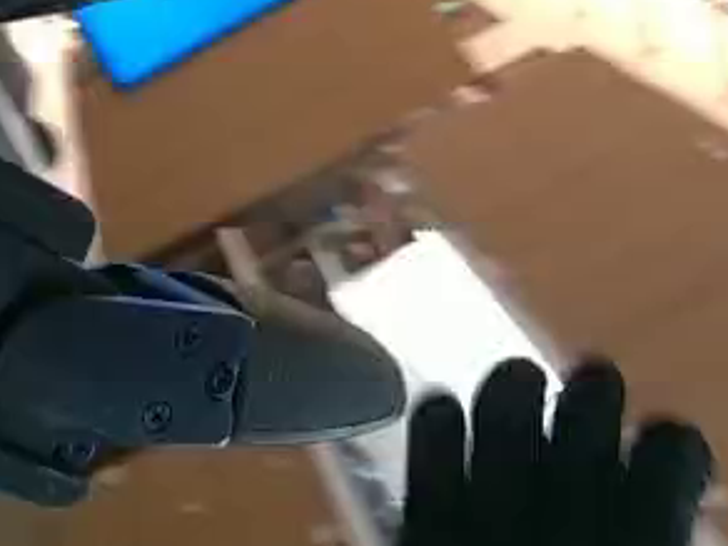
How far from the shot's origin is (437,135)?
3.60 m

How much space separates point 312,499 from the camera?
107.52 inches

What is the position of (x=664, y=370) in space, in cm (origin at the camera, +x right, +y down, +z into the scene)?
(74.8, 23.5, 258.9)

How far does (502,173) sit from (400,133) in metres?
0.48

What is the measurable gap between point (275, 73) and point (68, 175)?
2411 millimetres

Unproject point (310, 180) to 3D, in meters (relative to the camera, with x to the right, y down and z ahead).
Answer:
(-0.199, -0.340, 3.558)

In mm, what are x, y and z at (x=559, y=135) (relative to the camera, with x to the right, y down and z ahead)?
(667, -477, 3406)

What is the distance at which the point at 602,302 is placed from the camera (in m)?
2.81

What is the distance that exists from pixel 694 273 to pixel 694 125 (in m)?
0.69

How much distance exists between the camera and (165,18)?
1.43 meters

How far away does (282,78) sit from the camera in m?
3.77

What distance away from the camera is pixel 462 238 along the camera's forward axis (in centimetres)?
317.5

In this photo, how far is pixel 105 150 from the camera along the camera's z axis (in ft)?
12.34

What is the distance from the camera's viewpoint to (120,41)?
1.43m

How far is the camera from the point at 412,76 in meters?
3.66
